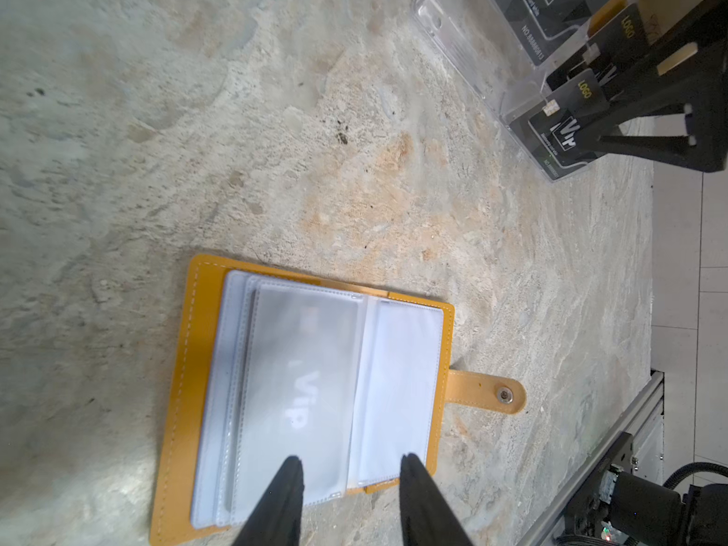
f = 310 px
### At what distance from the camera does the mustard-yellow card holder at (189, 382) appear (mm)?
Depth: 115 millimeters.

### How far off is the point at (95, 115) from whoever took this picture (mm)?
Around 101 millimeters.

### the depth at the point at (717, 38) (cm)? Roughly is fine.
It's 20 centimeters away.

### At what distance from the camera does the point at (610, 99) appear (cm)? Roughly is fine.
Approximately 24 centimeters.

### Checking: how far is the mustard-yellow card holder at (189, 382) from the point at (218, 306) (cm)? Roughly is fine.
Best guess: 3 centimeters.

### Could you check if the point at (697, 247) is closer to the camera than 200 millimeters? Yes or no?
No

